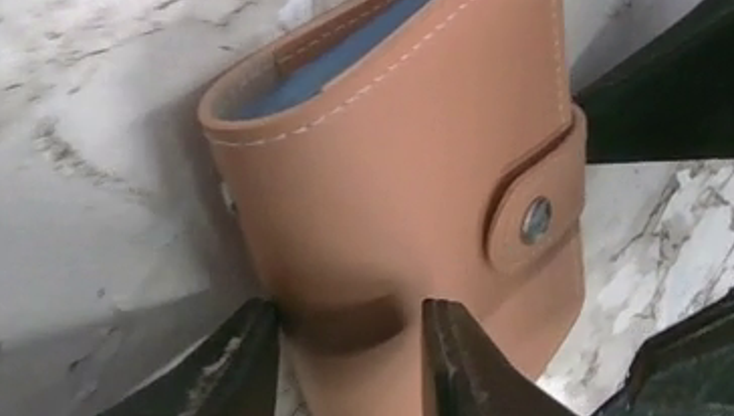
Depth-wise, which is further back, the surface at (559, 213) or the surface at (472, 33)? Reply in plain English.
Answer:
I'd go with the surface at (559, 213).
Tell me whether the surface at (515, 37) is closer to the camera than the surface at (618, 202).
Answer:
yes
Need to know the nearer one: the surface at (533, 192) or the surface at (480, 23). Reply in plain English.
Answer:
The surface at (480, 23) is in front.
I'd like the distance from the camera to the surface at (436, 261). Reply in plain English.
Answer:
About 15.2 centimetres.
Give me the direct distance from the surface at (618, 202) to the surface at (480, 23). Reply in plain English.
Answer:
It's about 12.7 centimetres.
